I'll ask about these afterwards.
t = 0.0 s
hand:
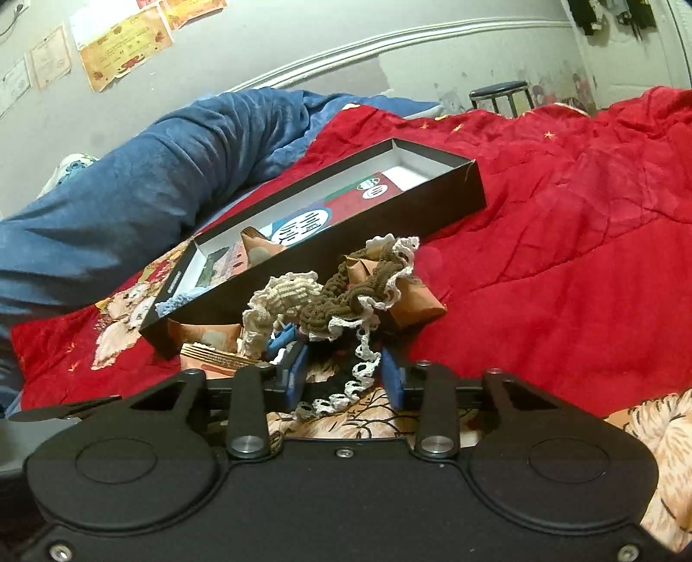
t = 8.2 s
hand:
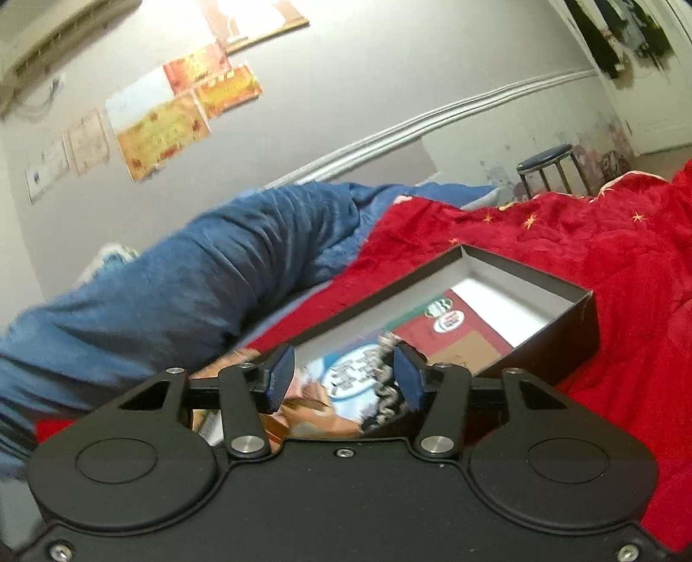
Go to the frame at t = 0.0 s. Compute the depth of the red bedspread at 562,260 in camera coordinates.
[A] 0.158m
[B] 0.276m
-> [A] 0.158m
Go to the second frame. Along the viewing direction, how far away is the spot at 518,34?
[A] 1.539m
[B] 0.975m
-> [A] 1.539m
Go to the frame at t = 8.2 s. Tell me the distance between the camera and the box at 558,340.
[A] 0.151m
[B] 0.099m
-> [A] 0.151m
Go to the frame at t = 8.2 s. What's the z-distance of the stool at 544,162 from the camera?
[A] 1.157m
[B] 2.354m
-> [A] 1.157m
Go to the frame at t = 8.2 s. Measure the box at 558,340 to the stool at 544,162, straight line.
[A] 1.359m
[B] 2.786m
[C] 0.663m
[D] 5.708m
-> [A] 1.359m
